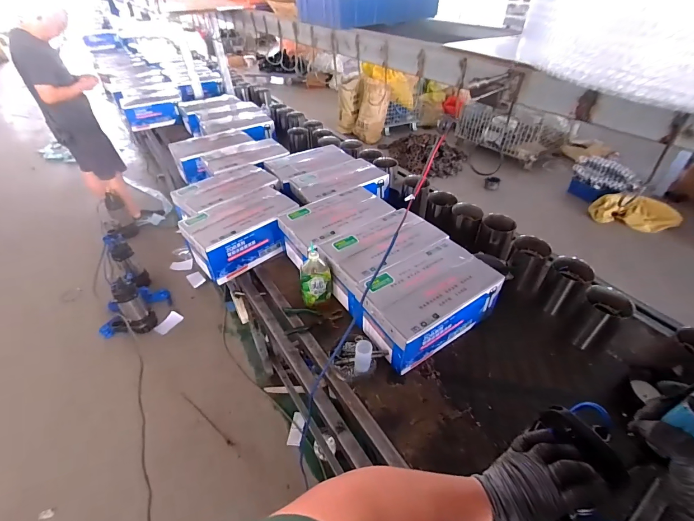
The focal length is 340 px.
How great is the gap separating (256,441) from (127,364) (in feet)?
2.974

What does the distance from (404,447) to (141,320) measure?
5.955ft

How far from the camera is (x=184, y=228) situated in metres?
1.235

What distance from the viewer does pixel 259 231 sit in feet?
4.190

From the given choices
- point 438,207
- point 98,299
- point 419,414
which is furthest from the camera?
point 98,299

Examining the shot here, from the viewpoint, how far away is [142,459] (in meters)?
1.533

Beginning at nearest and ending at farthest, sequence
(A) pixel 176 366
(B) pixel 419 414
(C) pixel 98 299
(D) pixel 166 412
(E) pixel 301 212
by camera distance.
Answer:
(B) pixel 419 414
(E) pixel 301 212
(D) pixel 166 412
(A) pixel 176 366
(C) pixel 98 299

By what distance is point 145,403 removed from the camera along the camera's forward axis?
172.6 centimetres

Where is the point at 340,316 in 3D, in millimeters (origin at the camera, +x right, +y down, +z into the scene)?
(-23, 188, 1121)

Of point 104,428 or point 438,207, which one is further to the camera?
point 104,428

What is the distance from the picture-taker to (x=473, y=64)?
584 mm

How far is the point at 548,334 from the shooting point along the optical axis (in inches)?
43.27

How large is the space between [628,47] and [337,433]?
0.875m

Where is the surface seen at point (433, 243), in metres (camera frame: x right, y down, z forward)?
(0.296, -0.058, 1.146)

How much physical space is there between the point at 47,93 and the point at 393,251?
2.467 metres

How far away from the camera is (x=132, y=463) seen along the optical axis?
5.037 ft

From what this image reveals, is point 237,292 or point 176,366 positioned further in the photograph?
point 176,366

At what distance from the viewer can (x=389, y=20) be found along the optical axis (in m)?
0.901

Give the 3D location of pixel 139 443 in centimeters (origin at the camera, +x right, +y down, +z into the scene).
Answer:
(-98.1, 86.5, 158.7)

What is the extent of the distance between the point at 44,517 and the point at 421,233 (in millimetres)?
1933

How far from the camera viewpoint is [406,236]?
3.882ft

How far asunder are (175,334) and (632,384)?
7.292 feet

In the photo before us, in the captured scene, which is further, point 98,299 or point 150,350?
point 98,299
